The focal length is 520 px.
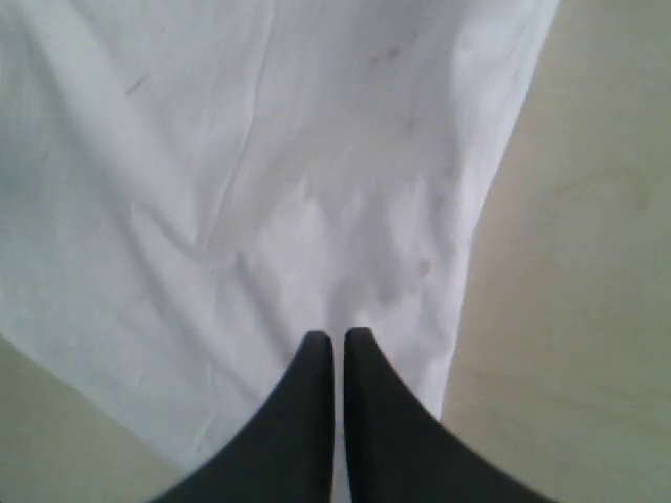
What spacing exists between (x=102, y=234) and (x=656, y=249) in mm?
269

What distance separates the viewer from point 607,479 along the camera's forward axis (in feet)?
0.548

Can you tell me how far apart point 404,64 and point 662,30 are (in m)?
0.081

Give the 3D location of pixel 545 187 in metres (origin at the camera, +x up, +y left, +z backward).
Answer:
(0.015, -0.070, -0.171)

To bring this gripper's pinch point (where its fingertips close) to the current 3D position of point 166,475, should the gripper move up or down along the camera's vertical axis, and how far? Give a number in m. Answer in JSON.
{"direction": "down", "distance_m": 0.098}

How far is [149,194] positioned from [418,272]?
0.155 m

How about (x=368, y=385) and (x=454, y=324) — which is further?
(x=454, y=324)

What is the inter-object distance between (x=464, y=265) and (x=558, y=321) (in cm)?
3.5

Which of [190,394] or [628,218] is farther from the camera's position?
[190,394]

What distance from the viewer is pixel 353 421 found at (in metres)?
0.083

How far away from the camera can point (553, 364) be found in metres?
0.173

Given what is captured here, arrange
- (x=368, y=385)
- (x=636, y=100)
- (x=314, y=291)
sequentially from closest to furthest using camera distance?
(x=368, y=385)
(x=636, y=100)
(x=314, y=291)

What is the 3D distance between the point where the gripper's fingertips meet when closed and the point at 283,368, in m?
0.118

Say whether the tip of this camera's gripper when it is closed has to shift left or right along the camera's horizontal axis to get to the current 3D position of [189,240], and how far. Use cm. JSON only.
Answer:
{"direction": "left", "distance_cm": 7.4}

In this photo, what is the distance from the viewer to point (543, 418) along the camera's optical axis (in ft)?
0.578

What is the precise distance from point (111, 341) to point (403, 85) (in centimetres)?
21.9

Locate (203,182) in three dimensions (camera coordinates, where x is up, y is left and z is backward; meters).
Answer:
(0.024, 0.063, -0.253)

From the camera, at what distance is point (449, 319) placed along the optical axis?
0.191 meters

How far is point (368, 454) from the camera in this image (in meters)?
0.070

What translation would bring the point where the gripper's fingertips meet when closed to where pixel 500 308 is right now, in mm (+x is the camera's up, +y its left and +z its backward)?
(7, -57, -61)

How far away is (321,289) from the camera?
219mm

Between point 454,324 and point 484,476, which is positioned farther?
point 454,324

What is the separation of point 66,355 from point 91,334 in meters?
0.030

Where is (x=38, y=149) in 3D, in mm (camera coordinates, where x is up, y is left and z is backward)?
(51, 183, -324)

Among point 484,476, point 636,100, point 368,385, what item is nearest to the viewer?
point 484,476

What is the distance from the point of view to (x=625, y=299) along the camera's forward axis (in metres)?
0.161

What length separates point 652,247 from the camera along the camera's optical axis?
0.514 ft
